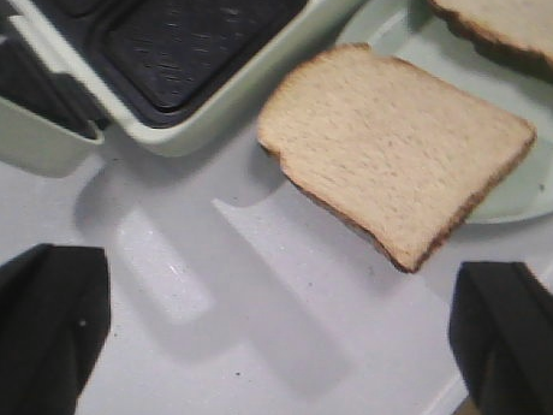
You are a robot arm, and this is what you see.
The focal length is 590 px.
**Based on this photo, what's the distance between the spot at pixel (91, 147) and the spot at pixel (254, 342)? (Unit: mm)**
142 millimetres

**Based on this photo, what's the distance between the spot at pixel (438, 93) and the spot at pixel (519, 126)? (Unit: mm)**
49 millimetres

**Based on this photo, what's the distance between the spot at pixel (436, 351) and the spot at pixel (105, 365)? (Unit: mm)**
198 millimetres

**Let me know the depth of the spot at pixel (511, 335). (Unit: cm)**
8.7 centimetres

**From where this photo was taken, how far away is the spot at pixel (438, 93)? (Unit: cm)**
33.3 centimetres

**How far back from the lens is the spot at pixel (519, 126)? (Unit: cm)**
31.1 centimetres

